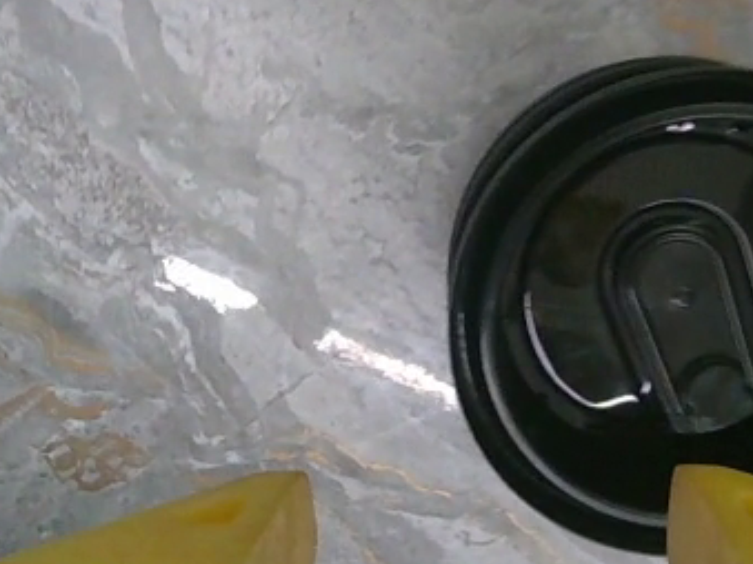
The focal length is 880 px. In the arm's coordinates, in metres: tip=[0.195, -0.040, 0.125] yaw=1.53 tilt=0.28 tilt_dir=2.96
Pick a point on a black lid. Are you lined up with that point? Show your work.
Black lid: pixel (703, 265)
Where the gripper would land: (473, 337)
Gap right in the image ~ 0.046 m
Gap up in the image ~ 0.006 m
Image right, in the arm's axes = (cos(yaw), sin(yaw)) = (cos(1.53), sin(1.53)) = (0.041, 0.999)
Image up, in the arm's axes = (-sin(yaw), cos(yaw)) = (-0.999, 0.041)
Move = gap right * image right + gap up * image up = 0.046 * (0.041, 0.999) + 0.006 * (-0.999, 0.041) = (-0.004, 0.046) m
Target = tip + move = (0.195, -0.040) + (-0.004, 0.046) = (0.191, 0.006) m
Length of the move = sqrt((-0.004)**2 + 0.046**2) = 0.046 m
Lined up (within 0.02 m)? 0.046 >= 0.02, so no
